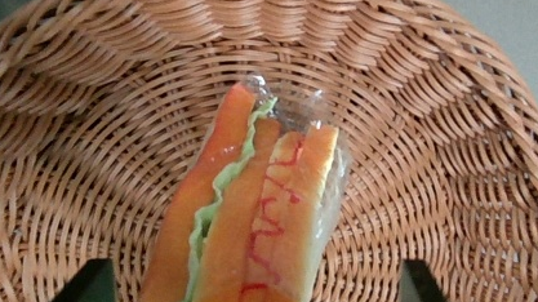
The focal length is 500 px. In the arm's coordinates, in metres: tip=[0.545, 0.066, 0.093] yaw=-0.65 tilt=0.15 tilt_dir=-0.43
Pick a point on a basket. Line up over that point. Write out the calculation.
Basket: at (438, 103)
Going straight down, the gripper lands at: (261, 270)
Offset right in the picture ≈ 0.088 m
Offset up in the picture ≈ 0.045 m
Picture right, in the arm's axes = (cos(yaw), sin(yaw)) = (cos(-0.65), sin(-0.65)) = (0.796, -0.605)
Picture up, in the arm's axes = (-sin(yaw), cos(yaw)) = (0.605, 0.796)
Move = offset right × picture right + offset up × picture up = 0.088 × (0.796, -0.605) + 0.045 × (0.605, 0.796) = (0.097, -0.017) m
Goal = tip + move = (0.545, 0.066) + (0.097, -0.017) = (0.642, 0.049) m
Length of the move = √(0.097² + (-0.017)²) = 0.098 m
Lined up before moving (within 0.02 m)? 0.098 ≥ 0.02, so no
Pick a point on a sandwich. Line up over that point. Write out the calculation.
Sandwich: at (245, 245)
Going straight down, the gripper lands at: (261, 270)
Offset right in the picture ≈ -0.006 m
Offset up in the picture ≈ 0.014 m
Picture right, in the arm's axes = (cos(yaw), sin(yaw)) = (cos(-0.65), sin(-0.65)) = (0.796, -0.605)
Picture up, in the arm's axes = (-sin(yaw), cos(yaw)) = (0.605, 0.796)
Move = offset right × picture right + offset up × picture up = -0.006 × (0.796, -0.605) + 0.014 × (0.605, 0.796) = (0.004, 0.015) m
Goal = tip + move = (0.545, 0.066) + (0.004, 0.015) = (0.549, 0.081) m
Length of the move = √(0.004² + 0.015²) = 0.016 m
Lined up before moving (within 0.02 m)? 0.016 < 0.02, so yes
